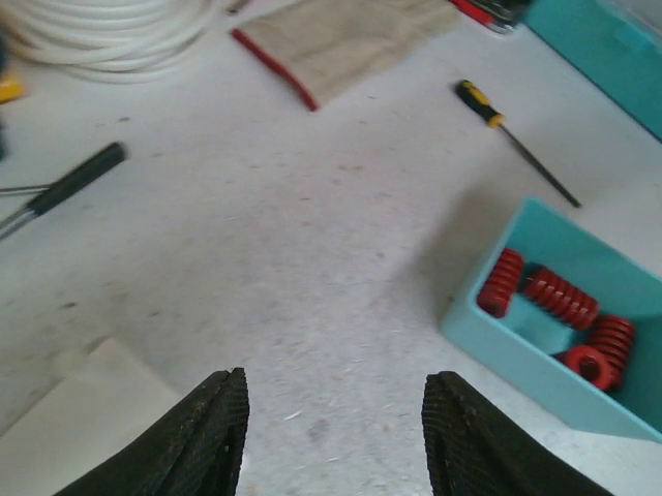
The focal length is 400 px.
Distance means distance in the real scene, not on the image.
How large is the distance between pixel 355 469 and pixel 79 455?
166 millimetres

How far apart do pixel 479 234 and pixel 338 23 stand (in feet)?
0.89

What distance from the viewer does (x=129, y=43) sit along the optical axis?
0.35 m

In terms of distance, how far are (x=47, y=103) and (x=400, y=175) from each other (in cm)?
31.6

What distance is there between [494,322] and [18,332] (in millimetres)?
307

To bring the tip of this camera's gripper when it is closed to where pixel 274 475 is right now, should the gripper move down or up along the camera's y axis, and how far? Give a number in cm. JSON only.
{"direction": "down", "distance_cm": 10.6}

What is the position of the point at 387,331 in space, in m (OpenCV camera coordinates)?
(0.038, 0.059, 0.305)

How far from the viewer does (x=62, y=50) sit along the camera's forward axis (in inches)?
13.90

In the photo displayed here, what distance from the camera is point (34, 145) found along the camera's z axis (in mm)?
325

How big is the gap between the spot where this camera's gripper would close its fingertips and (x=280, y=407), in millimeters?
192

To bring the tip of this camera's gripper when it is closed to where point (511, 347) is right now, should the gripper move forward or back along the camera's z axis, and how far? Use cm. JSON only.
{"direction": "forward", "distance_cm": 15.6}

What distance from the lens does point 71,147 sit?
33.0cm

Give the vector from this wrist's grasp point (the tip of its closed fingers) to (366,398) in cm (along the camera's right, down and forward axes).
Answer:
(2.0, 6.8, 18.5)

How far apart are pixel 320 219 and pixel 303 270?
4.9 centimetres

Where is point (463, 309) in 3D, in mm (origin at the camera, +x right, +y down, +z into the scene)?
(80, 36, 255)

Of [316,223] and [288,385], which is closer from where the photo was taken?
[288,385]

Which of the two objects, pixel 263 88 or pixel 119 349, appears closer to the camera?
pixel 119 349

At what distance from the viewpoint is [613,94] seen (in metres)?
0.46

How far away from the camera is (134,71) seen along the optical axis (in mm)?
376

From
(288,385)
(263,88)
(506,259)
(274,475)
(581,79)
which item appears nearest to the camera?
(274,475)

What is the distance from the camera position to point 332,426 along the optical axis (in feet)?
0.88

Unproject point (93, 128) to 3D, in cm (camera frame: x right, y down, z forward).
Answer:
(-20.8, -10.6, 34.1)

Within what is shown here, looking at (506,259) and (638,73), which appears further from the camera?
(638,73)

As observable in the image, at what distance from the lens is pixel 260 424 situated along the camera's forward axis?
26.3 cm

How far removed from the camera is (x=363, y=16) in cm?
44.5

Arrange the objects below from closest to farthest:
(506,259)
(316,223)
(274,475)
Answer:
(274,475) → (506,259) → (316,223)

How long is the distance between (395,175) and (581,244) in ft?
0.53
